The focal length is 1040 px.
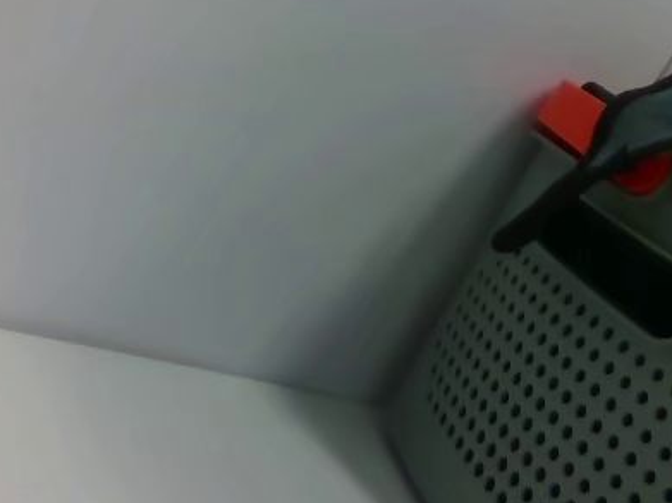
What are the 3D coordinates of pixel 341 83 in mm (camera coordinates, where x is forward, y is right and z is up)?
(488, 2, 79)

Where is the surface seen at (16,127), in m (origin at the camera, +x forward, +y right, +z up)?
(0.425, -0.129, 0.050)

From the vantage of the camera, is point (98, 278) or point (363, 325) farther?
point (363, 325)

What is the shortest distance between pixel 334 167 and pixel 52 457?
0.633ft

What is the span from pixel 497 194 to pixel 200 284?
0.175 meters

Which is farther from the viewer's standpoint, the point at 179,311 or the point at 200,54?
the point at 179,311

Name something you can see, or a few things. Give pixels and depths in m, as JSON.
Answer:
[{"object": "storage box", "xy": [605, 423], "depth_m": 0.458}]

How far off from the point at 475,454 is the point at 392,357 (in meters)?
0.099

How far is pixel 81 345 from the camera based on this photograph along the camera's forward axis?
50.0 cm

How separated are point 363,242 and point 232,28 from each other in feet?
0.489

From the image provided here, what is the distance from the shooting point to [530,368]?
1.669 feet

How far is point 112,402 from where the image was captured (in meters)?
0.473

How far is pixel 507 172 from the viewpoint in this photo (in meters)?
0.571

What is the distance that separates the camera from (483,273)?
566 mm

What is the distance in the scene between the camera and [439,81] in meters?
0.514

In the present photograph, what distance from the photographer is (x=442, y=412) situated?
1.837 ft

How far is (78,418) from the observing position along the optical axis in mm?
445
